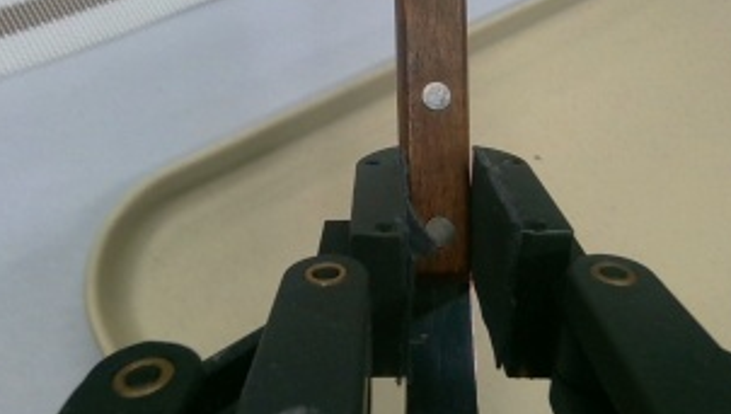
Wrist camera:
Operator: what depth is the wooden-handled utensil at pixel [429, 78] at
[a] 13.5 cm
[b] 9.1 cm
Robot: b
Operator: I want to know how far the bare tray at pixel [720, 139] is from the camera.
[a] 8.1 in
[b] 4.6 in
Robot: a
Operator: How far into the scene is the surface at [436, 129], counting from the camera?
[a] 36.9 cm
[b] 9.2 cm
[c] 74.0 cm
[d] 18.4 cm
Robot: b
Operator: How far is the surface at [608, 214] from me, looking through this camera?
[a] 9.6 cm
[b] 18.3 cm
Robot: b
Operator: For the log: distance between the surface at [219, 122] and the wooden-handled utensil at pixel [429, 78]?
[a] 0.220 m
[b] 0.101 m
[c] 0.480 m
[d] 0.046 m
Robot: b
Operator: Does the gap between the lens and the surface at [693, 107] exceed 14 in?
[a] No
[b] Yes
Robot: a
